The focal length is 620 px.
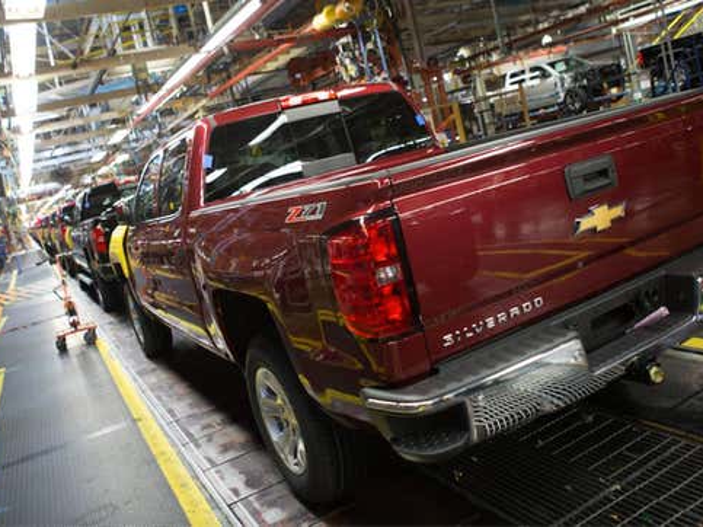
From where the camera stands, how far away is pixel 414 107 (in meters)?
4.51

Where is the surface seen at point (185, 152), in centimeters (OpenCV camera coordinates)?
(-110, -74, 406)

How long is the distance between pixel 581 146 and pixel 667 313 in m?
0.81

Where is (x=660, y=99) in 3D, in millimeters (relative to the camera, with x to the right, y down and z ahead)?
(1415, -753, 2950)

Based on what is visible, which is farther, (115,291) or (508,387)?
(115,291)

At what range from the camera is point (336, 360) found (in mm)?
2404

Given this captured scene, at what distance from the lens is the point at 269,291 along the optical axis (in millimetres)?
2732

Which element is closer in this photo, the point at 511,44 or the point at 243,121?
the point at 243,121

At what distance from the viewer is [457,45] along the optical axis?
2259 centimetres

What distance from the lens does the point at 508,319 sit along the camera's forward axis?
7.88ft

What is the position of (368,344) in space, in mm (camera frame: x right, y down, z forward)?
(60, 285, 2200)

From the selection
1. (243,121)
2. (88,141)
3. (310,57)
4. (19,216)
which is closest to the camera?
(243,121)

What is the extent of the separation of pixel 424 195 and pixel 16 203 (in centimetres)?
4856

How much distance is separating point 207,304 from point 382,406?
6.01 feet

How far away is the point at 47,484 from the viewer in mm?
4087

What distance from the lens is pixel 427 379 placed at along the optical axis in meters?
2.20

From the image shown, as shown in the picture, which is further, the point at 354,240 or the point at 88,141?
the point at 88,141

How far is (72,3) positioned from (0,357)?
5120 mm

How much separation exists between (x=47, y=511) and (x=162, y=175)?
94.9 inches

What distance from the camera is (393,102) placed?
14.5 feet

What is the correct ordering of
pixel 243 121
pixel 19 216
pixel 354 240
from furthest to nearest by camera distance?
1. pixel 19 216
2. pixel 243 121
3. pixel 354 240

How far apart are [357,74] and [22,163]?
16.0 meters

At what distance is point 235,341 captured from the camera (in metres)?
3.54
